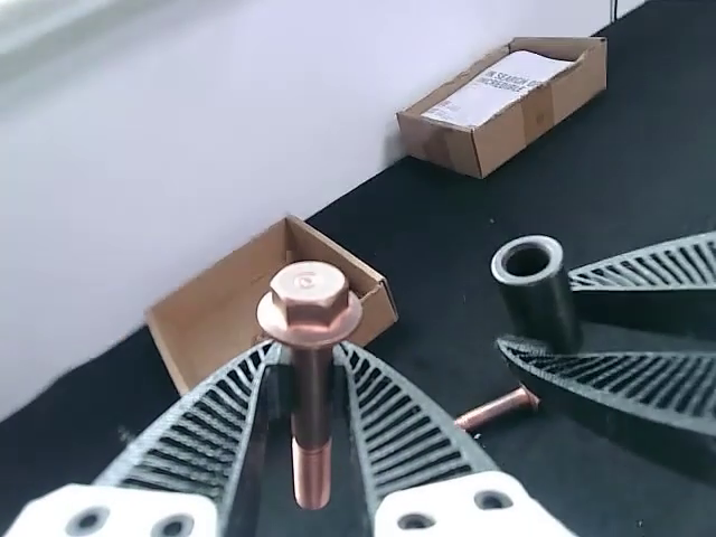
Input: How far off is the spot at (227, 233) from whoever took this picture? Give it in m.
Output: 0.494 m
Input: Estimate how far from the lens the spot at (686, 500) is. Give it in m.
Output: 0.234 m
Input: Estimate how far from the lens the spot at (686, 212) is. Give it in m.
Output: 0.373 m
